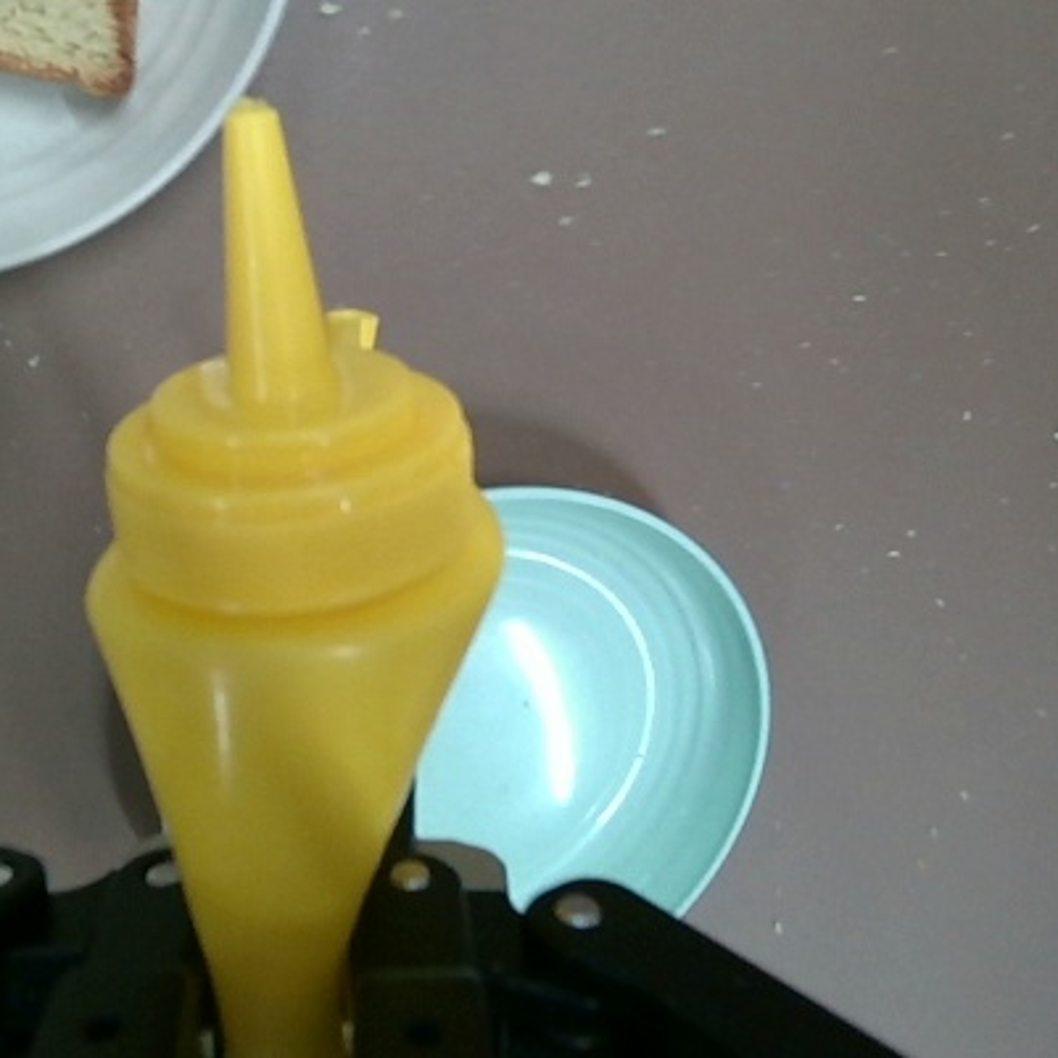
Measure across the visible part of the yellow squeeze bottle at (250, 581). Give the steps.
Real size ≈ 3.9 cm
Endpoints: (114, 537), (463, 650)
Apparent size = √((463 − 114)² + (650 − 537)²) = 367 px
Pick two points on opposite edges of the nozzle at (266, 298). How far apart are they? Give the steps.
Real size ≈ 3.0 cm
Endpoints: (229, 113), (290, 415)
Apparent size = √((290 − 229)² + (415 − 113)²) = 308 px
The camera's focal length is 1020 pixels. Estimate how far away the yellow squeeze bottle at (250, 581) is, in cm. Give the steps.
Depth = focal length × real size ÷ apparent size = 1020 × 3.9 ÷ 367 = 10.8 cm
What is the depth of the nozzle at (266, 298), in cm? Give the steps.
Depth = focal length × real size ÷ apparent size = 1020 × 3.0 ÷ 308 = 9.9 cm
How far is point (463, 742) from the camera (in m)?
0.342
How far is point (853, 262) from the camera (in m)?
0.339
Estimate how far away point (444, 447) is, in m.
0.104
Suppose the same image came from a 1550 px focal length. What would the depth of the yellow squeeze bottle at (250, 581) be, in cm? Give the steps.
Depth = focal length × real size ÷ apparent size = 1550 × 3.9 ÷ 367 = 16.5 cm
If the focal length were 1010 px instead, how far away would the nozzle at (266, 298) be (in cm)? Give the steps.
Depth = focal length × real size ÷ apparent size = 1010 × 3.0 ÷ 308 = 9.8 cm
